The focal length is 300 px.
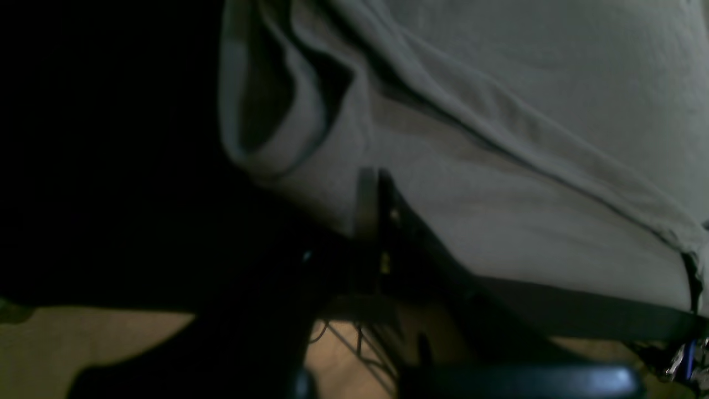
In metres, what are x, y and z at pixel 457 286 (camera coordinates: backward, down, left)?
(-0.065, 0.018, -0.021)

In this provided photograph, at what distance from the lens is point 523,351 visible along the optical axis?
0.052m

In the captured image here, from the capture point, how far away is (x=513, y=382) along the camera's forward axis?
1.68 inches

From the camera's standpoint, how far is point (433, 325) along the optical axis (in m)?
0.070

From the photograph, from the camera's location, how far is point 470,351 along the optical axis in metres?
0.055

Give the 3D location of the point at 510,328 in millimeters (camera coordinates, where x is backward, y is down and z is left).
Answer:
(-57, 24, -28)

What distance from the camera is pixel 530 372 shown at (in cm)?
4.4

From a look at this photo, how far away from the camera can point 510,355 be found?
5.1cm

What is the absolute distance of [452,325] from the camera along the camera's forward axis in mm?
61

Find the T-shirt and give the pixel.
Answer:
(498, 167)

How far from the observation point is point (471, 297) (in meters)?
0.063
